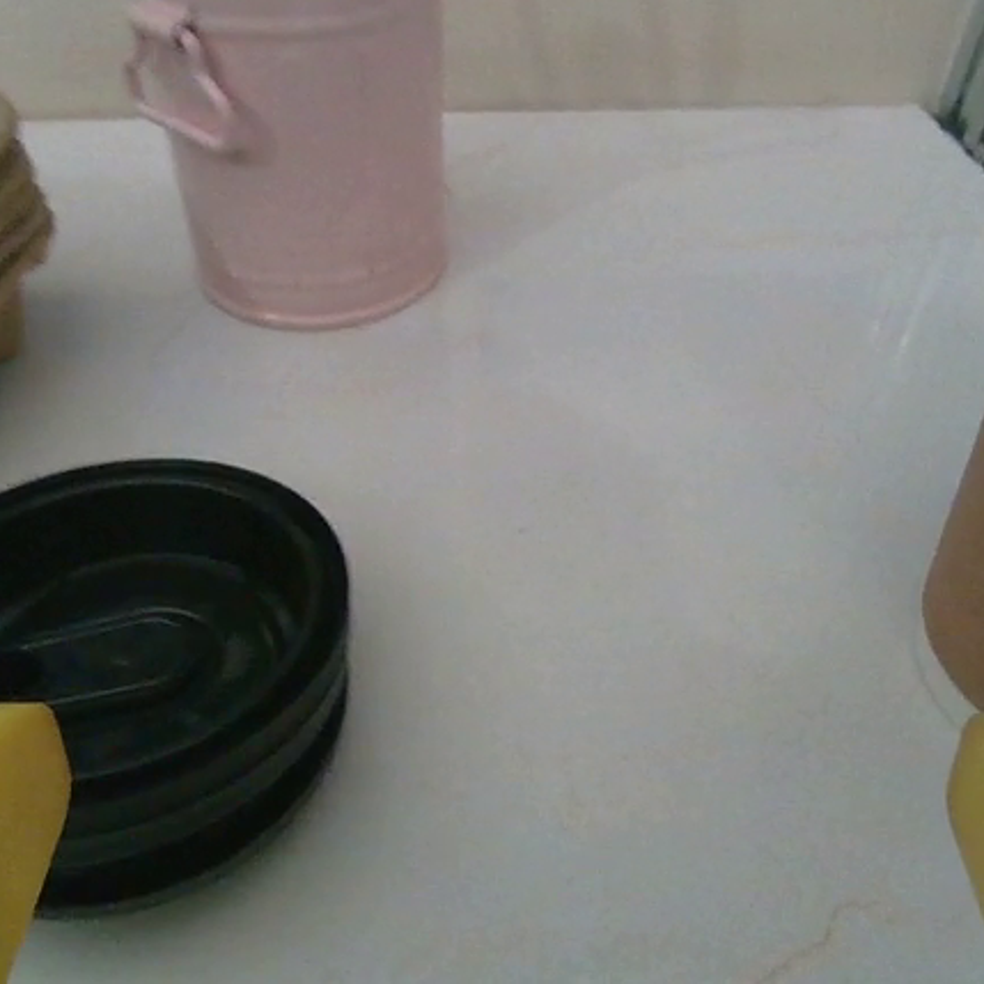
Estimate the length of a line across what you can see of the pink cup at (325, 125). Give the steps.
Real size ≈ 8.4 cm
Endpoints: (167, 129), (442, 123)
Size in the image = √((442 − 167)² + (129 − 123)²) = 275 px
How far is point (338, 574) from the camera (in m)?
0.18
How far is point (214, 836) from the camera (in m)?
0.15
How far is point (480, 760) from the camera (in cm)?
19.5
